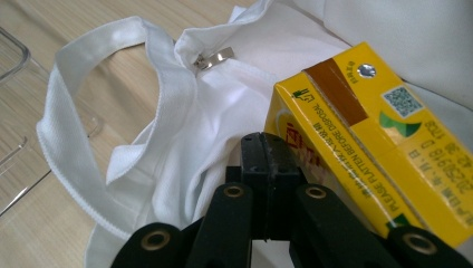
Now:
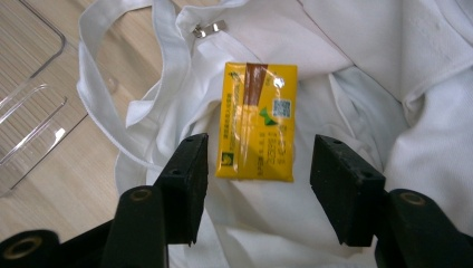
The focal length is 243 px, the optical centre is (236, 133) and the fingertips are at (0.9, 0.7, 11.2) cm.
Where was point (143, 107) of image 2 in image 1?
[132, 154]
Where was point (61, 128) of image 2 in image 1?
[18, 182]
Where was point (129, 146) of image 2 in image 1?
[111, 213]
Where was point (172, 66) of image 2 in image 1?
[173, 92]
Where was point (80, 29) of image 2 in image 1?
[57, 60]
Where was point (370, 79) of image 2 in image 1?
[429, 94]
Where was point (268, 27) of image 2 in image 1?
[285, 49]
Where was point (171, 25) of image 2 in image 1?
[168, 54]
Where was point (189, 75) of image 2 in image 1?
[195, 106]
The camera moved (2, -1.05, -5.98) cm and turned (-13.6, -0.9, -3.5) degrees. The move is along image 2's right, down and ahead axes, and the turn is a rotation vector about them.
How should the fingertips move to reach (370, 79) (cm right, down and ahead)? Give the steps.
Match in image 1: (429, 94)
Lens distortion: small
With the camera's turn undone = (429, 94) rotated by (13.6, 0.9, 3.5) degrees = (452, 44)
Disparity in x = 452 - 370 = 82 px
Pixels from centre = 452 - 236 = 216 px
Depth = (focal length * move right - pixels from centre * move ahead) / disparity = (243 * 2 - 216 * (-5.98)) / 82 = (486 - (-1291.68)) / 82 = 1777.68 / 82 = 21.7 cm
Right of the camera = (x - centre x) * depth / focal length = (370 - 236) * 21.7 / 243 = 12.0 cm
Down from the camera = (y - centre y) * depth / focal length = (79 - 133) * 21.7 / 243 = -4.8 cm
From the fingertips = (right, down, depth) - fingertips = (12.0, -4.8, 21.7) - (0.9, 0.7, 11.2) = (11.1, -5.5, 10.5) cm
Between the fingers? no
